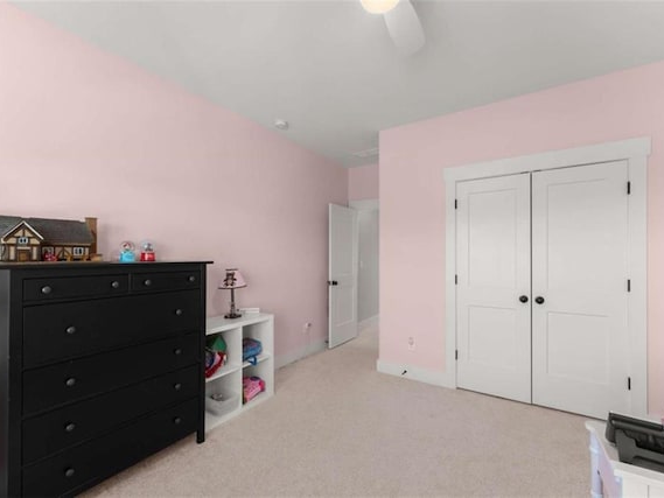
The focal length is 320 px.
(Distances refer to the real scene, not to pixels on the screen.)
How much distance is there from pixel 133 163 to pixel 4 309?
49.3 inches

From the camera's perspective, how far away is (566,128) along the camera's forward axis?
2.64m

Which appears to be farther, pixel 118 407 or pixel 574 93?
pixel 574 93

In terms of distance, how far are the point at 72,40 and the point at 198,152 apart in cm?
103

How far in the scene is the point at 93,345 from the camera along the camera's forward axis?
161cm

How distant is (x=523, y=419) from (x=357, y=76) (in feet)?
9.73

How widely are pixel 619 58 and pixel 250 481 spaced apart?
368 centimetres

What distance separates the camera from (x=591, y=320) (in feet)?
8.38

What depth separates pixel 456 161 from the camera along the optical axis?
310cm

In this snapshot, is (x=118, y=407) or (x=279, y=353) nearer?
(x=118, y=407)

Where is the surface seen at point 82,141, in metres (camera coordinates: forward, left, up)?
(1.99, 1.61, 0.69)

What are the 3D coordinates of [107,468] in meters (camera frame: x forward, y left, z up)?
(1.66, 1.20, -1.18)

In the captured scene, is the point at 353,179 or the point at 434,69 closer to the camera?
the point at 434,69

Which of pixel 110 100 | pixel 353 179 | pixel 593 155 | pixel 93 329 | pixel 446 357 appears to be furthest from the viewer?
pixel 353 179

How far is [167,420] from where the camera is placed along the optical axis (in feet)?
6.36

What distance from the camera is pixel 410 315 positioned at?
334cm

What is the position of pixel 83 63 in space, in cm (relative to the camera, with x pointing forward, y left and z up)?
(200, 161, 120)

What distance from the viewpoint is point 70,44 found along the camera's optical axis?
1.94 m

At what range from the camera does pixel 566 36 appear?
2034 mm

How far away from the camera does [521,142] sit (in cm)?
282

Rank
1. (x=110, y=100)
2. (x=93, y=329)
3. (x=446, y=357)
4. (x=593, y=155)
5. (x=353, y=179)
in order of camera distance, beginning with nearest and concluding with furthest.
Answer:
(x=93, y=329), (x=110, y=100), (x=593, y=155), (x=446, y=357), (x=353, y=179)

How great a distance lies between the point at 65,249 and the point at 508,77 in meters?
3.24

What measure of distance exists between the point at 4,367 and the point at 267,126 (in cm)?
282
